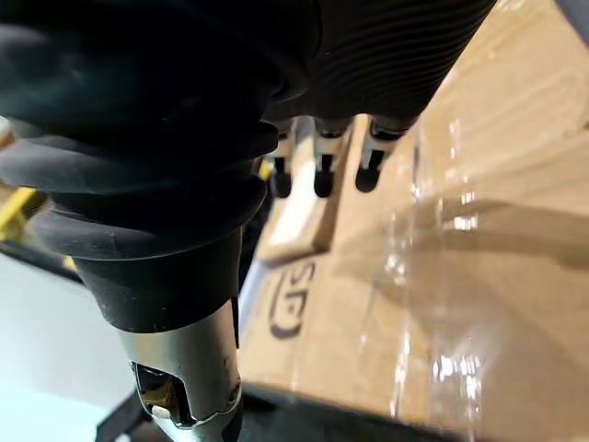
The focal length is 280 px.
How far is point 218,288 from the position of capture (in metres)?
0.074

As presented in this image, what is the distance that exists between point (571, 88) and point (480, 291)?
0.116 m

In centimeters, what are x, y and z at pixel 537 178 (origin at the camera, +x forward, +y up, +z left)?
(13.3, 2.6, -12.1)

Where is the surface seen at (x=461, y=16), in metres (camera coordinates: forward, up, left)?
(0.059, 0.047, -0.037)

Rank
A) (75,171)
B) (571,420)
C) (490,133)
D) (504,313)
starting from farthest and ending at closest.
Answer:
(490,133) > (504,313) > (571,420) > (75,171)

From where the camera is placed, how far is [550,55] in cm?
15.6

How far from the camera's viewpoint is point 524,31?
17.8 centimetres

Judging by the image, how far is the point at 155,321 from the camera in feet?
0.221

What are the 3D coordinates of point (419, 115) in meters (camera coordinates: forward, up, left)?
(0.095, 0.040, -0.045)

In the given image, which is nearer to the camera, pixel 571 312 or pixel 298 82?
pixel 298 82

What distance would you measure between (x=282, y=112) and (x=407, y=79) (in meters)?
0.038

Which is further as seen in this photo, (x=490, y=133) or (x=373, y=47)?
(x=490, y=133)

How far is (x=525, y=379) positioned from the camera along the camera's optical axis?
102 millimetres

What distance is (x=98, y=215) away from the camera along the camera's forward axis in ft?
0.178

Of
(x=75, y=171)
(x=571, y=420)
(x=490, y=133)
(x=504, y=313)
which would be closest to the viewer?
(x=75, y=171)

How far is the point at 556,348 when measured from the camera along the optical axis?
0.325 ft

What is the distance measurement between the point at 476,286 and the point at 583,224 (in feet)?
0.156

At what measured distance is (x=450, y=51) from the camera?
2.59 inches

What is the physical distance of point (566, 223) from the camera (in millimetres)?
116

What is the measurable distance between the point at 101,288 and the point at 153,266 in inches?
0.54

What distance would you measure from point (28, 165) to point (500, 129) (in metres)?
0.211

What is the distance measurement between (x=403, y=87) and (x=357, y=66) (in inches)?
0.70
